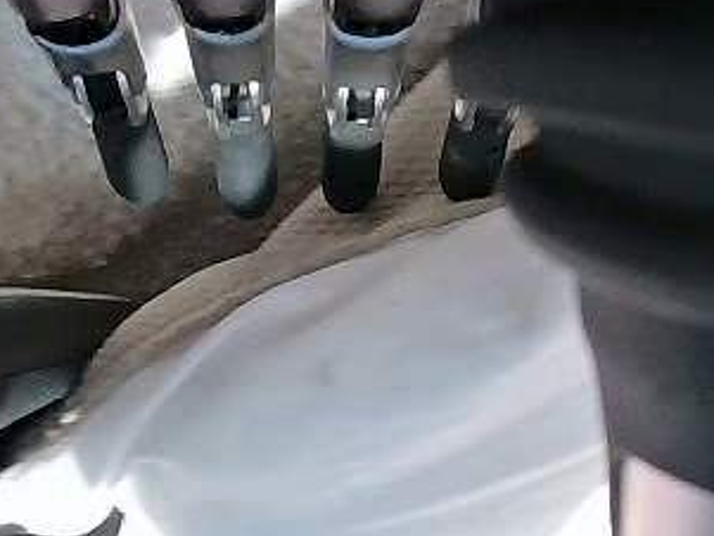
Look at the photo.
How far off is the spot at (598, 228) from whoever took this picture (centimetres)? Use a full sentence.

Along the camera's viewing axis, the spot at (598, 228) is 6.8 cm out.

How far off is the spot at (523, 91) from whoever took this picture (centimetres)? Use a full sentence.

Along the camera's viewing axis, the spot at (523, 91) is 6.8 cm out.

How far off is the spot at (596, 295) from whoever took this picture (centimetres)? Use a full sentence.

Along the camera's viewing axis, the spot at (596, 295) is 7.2 cm out.

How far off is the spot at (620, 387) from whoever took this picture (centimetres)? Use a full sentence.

Along the camera's viewing axis, the spot at (620, 387) is 7.4 cm out.

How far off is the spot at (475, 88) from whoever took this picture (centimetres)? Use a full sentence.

Along the camera's viewing axis, the spot at (475, 88) is 7.4 cm out.

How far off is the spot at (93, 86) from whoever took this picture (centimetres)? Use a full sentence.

Along the camera's viewing axis, the spot at (93, 86) is 14.4 cm out.

